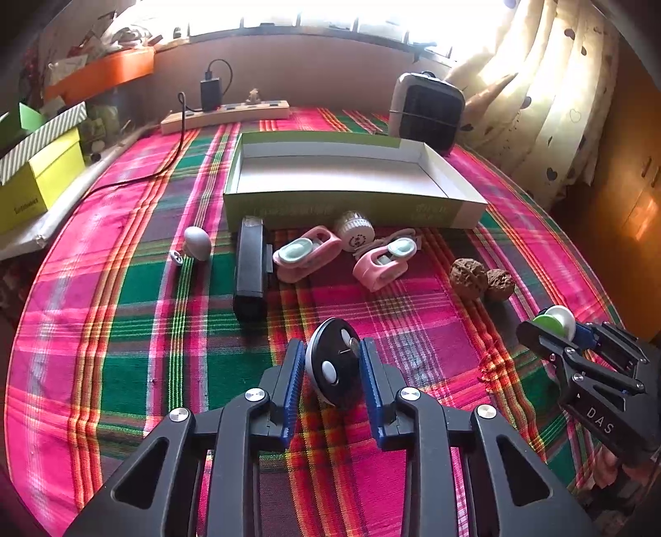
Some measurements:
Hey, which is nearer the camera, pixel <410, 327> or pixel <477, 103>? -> Pixel <410, 327> is in front.
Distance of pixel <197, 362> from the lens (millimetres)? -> Around 122 millimetres.
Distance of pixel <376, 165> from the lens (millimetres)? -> Approximately 292 millimetres.
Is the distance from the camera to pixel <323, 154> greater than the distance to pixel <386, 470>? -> Yes
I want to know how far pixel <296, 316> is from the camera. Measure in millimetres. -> 150 millimetres, roughly.
